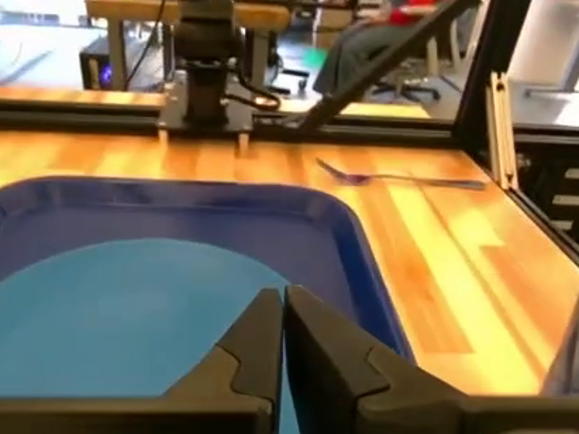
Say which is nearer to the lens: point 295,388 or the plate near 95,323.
point 295,388
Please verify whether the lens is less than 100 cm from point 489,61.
yes
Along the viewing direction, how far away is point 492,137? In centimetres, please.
62.8
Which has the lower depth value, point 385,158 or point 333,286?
point 333,286
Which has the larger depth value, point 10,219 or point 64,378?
point 10,219
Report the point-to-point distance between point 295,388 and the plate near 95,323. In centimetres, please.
26.3
